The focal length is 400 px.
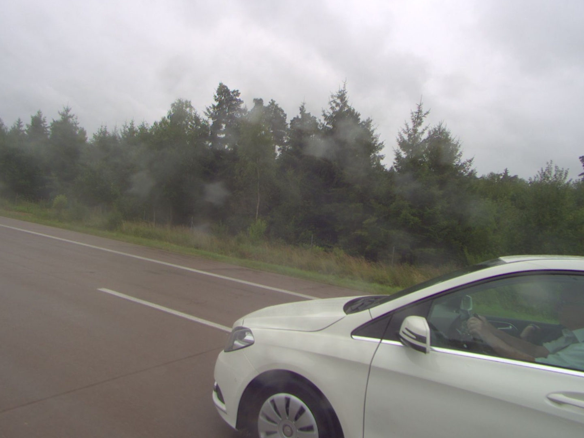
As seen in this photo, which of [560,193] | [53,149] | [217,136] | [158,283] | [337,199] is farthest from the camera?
[53,149]

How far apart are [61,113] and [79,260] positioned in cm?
4998

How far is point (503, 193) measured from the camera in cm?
3261

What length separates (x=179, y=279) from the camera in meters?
9.00

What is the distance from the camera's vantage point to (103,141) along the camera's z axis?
4789cm

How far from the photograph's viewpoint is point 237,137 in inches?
1363

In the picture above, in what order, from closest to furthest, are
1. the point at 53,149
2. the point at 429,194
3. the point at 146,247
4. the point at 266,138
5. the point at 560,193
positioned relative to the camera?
the point at 146,247 < the point at 560,193 < the point at 429,194 < the point at 266,138 < the point at 53,149

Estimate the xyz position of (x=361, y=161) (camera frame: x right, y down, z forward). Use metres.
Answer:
(4.79, -3.84, 27.83)

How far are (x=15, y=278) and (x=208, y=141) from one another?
27.6 m

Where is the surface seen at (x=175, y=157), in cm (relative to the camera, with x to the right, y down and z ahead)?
(-941, -477, 3196)

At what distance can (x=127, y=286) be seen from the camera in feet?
24.6

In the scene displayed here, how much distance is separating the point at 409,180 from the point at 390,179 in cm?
118

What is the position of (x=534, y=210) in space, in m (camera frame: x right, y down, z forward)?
(12.51, -0.40, 21.00)

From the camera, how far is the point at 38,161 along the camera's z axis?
4621 cm

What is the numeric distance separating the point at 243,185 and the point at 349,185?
8.46 metres

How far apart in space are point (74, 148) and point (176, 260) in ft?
154

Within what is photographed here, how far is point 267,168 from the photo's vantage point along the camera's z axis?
28841mm

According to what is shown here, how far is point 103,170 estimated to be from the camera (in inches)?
1639

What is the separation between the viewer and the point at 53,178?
145 feet

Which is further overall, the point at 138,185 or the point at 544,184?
the point at 138,185

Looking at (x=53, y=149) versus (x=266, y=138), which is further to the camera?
(x=53, y=149)

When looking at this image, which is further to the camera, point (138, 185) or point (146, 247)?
point (138, 185)

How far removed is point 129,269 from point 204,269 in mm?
2458
